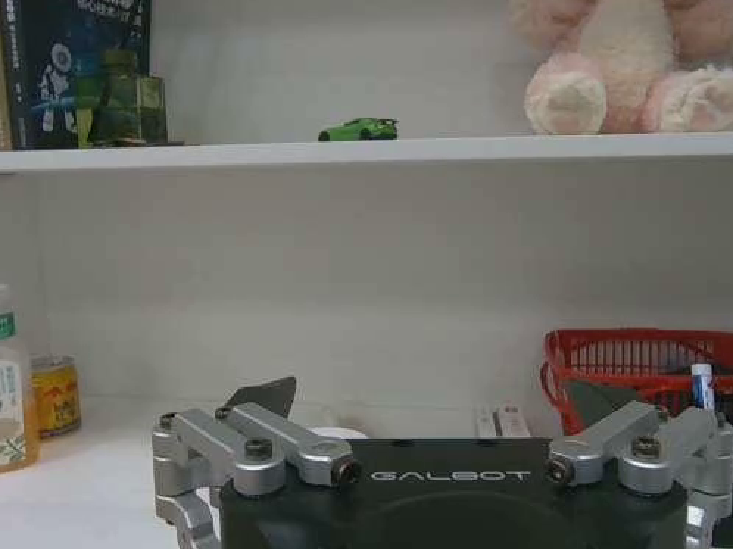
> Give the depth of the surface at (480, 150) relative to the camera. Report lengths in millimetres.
489 mm
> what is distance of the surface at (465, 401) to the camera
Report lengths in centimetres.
77.7 cm
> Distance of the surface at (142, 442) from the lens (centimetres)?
72.7 cm
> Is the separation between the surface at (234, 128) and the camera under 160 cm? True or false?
true
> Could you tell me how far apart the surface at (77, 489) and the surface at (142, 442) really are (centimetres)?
11.9 cm
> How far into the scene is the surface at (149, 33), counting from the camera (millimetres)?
771 mm
